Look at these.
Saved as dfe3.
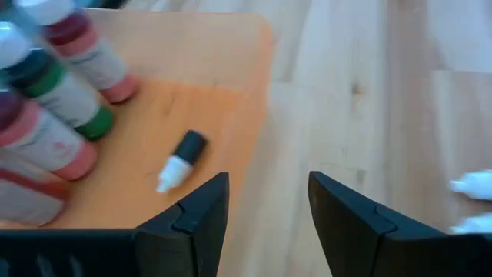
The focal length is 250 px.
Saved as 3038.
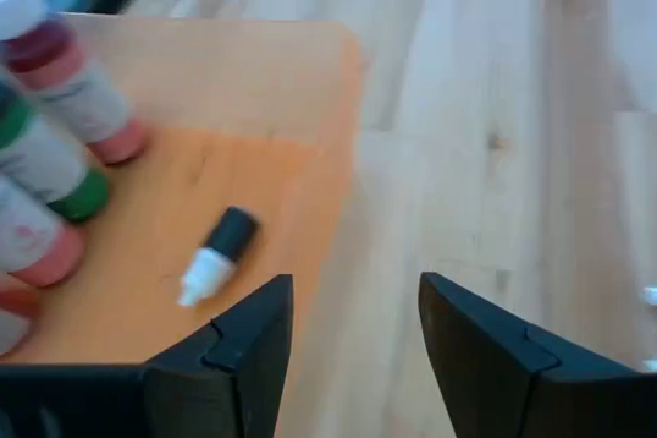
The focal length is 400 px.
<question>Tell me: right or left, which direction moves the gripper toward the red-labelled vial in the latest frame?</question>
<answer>left</answer>
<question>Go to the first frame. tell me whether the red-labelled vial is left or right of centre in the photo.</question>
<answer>left</answer>
